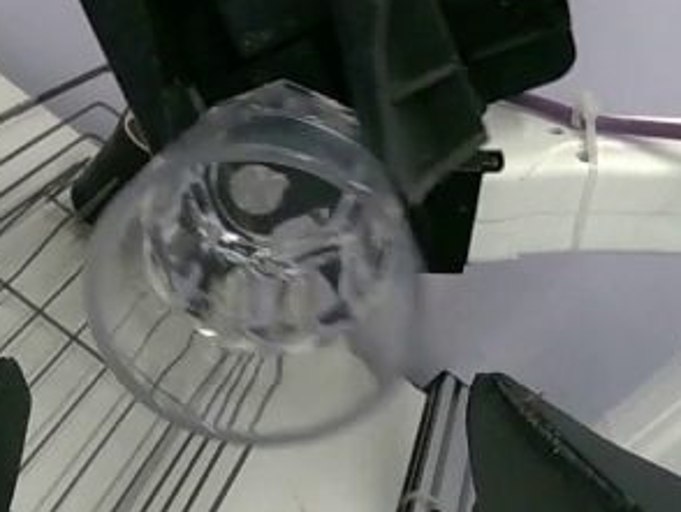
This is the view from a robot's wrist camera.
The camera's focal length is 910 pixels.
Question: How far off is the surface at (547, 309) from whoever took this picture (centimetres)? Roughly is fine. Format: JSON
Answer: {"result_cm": 87}

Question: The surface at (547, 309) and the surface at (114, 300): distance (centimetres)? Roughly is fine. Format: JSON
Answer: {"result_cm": 75}

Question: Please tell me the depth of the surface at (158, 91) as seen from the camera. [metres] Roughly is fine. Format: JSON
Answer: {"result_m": 0.25}

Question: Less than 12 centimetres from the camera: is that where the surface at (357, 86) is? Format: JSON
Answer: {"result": false}

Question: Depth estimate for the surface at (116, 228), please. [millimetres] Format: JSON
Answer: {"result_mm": 158}

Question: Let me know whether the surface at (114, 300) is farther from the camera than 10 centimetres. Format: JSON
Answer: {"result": true}

